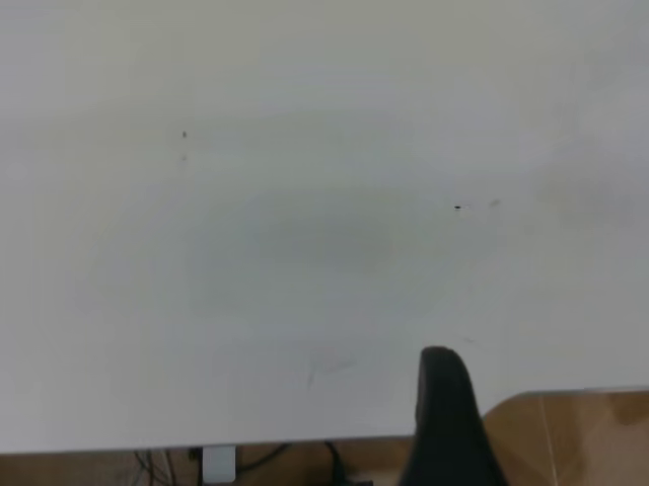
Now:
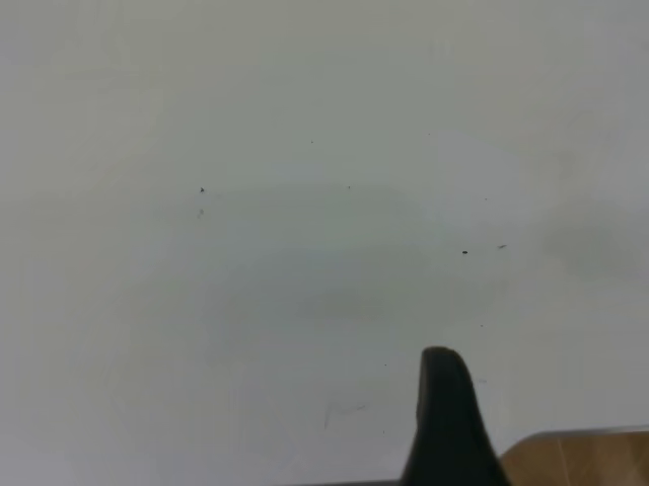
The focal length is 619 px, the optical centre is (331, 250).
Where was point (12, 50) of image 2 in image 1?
out of view
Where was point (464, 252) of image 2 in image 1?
[457, 207]
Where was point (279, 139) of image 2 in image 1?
[266, 82]
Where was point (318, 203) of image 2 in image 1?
[307, 153]
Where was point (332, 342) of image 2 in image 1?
[318, 299]
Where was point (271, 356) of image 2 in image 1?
[255, 313]
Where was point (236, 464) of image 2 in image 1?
[220, 420]
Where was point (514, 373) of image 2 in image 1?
[501, 333]
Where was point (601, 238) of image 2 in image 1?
[597, 197]
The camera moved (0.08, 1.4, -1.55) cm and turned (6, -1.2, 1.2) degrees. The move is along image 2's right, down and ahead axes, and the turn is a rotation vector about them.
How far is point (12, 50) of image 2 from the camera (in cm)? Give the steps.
In image 1: out of view, so can't triangulate
Depth ≈ 56.4 cm
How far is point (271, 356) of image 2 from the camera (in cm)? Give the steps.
In image 1: (255, 313)
Lens distortion: small
With the camera's turn undone = (255, 313) rotated by (-6, 1.2, -1.2) degrees = (269, 381)
Parallax in y = 381 − 356 = 25 px
Pixels from centre = 381 − 250 = 131 px
Depth = (focal length × move down − pixels from centre × move ahead) ÷ parallax = (619 × 1.4 − 131 × (-1.55)) ÷ 25 = (866.6 − (-203.05)) ÷ 25 = 1069.65 ÷ 25 = 42.8 cm
